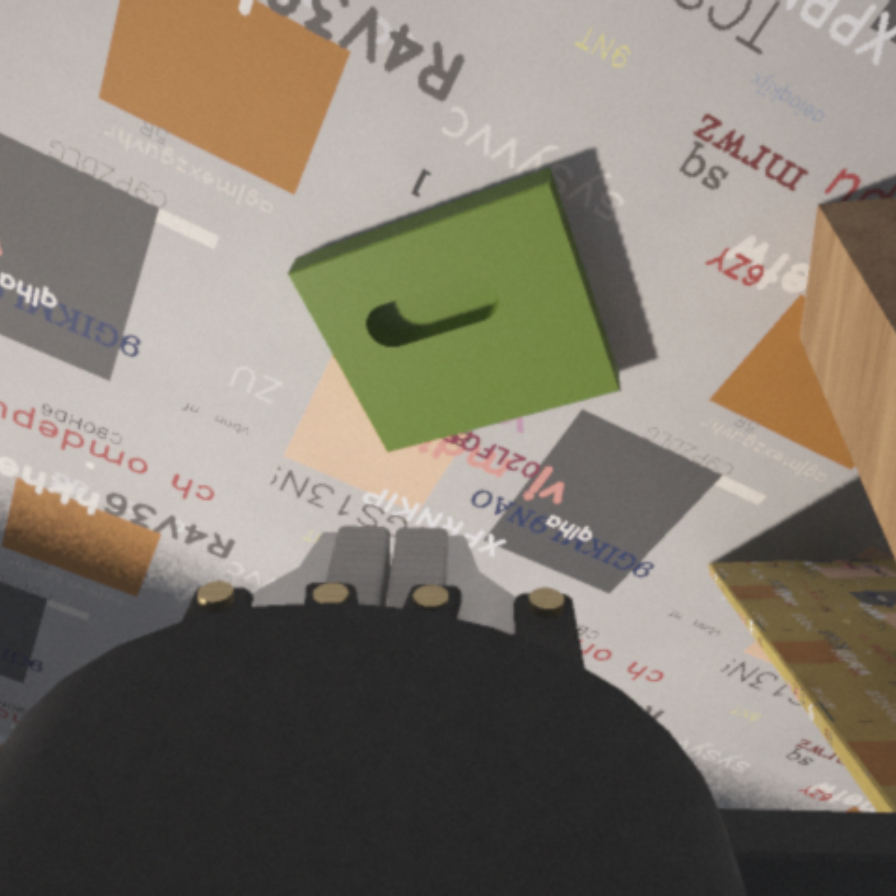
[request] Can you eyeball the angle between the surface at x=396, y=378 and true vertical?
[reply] 90 deg
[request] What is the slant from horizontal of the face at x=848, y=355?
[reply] 90 deg
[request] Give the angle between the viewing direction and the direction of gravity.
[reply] 39 deg
